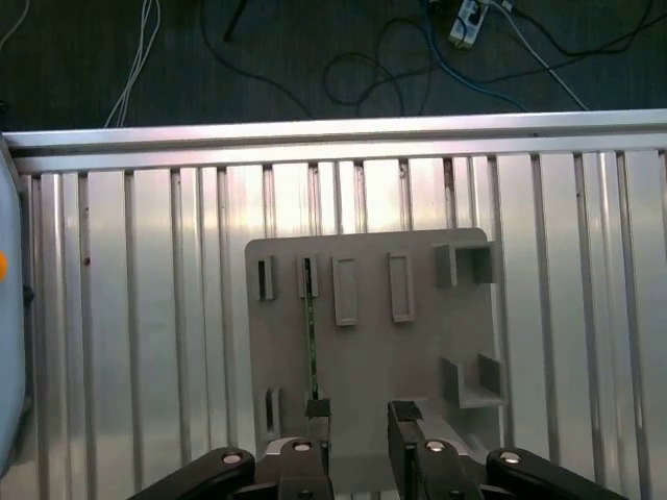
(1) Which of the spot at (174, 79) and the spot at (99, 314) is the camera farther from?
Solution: The spot at (174, 79) is further away.
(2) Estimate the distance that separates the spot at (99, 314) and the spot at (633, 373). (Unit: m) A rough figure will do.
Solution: roughly 0.47 meters
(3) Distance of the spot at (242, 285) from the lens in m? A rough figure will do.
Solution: About 0.35 meters.
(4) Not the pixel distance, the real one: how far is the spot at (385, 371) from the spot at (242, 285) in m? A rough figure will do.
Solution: I'd say 0.14 meters.
